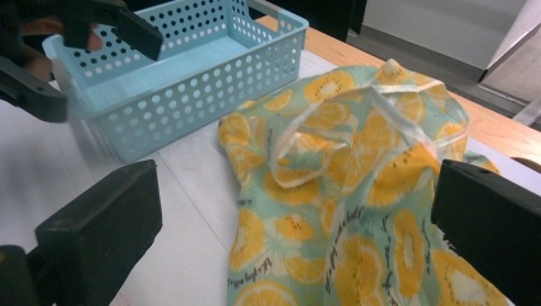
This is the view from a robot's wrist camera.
Who's closer to the camera, the spot at pixel x=512, y=139 or the spot at pixel x=332, y=188?
Answer: The spot at pixel x=332, y=188.
Check which of the spot at pixel x=55, y=131 and the spot at pixel x=408, y=82 is farther from the camera.
Answer: The spot at pixel x=55, y=131.
camera to the spot at pixel x=277, y=134 distance pls
Give it in inches.
Answer: Around 8 inches.
Could you work out the distance between the spot at pixel x=512, y=139 and the spot at pixel x=277, y=134 in inches?
Answer: Around 13 inches.
Between the spot at pixel x=408, y=82 and the spot at pixel x=55, y=131, what's the distance in inches?
Answer: Around 17 inches.
